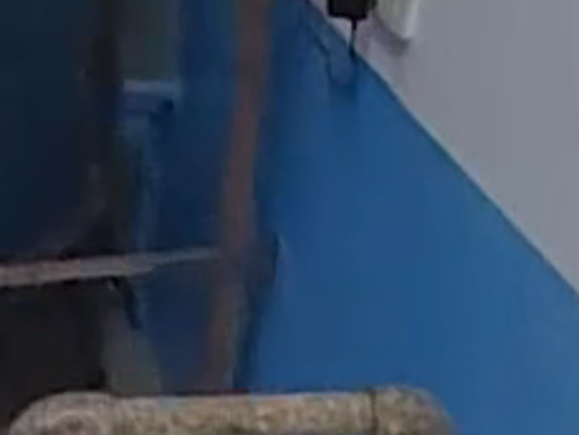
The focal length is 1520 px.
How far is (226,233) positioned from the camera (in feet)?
5.753

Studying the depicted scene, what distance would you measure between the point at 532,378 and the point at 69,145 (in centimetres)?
59.6

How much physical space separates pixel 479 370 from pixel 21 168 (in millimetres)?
576

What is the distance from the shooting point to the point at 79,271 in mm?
1781

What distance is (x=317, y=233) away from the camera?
1.677m

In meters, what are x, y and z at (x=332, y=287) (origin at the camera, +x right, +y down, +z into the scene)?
(0.048, 0.077, 1.683)

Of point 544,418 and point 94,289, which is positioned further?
point 94,289

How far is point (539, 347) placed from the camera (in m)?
1.564

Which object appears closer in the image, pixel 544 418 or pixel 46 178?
pixel 544 418

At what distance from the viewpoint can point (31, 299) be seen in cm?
178.2

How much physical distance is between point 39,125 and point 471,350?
55.9cm

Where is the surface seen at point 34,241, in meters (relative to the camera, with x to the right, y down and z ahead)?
(-0.295, 0.028, 1.773)

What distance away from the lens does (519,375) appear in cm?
160.1

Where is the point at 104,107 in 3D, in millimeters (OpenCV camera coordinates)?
(-211, -125, 1758)

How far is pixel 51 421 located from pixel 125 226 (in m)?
1.187

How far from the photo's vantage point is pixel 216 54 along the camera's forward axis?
1.739m

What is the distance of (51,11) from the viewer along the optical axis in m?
1.695

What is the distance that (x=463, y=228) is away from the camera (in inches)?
61.45

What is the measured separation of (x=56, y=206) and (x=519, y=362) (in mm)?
572

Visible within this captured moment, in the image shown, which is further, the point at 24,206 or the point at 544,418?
the point at 24,206

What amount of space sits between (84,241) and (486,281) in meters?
0.497
